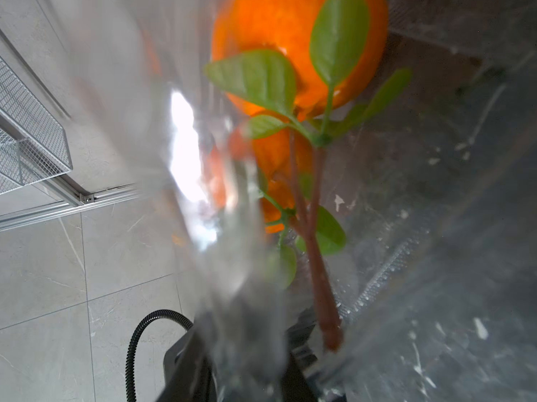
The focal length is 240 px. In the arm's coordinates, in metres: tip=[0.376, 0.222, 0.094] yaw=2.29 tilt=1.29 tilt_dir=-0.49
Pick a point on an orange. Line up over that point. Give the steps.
Orange: at (269, 10)
Spot straight below the gripper: (411, 267)
Gap right in the image ≈ -0.066 m
Gap up in the image ≈ 0.083 m
Image right, in the arm's axes = (cos(yaw), sin(yaw)) = (cos(2.29), sin(2.29)) = (-0.659, 0.752)
Image up, in the arm's axes = (-sin(yaw), cos(yaw)) = (-0.752, -0.659)
Move = gap right × image right + gap up × image up = -0.066 × (-0.659, 0.752) + 0.083 × (-0.752, -0.659) = (-0.019, -0.104) m
Target = tip + move = (0.376, 0.222) + (-0.019, -0.104) = (0.357, 0.118) m
Distance to move = √((-0.019)² + (-0.104)²) = 0.106 m
Already lined up (within 0.02 m)? 0.106 ≥ 0.02, so no
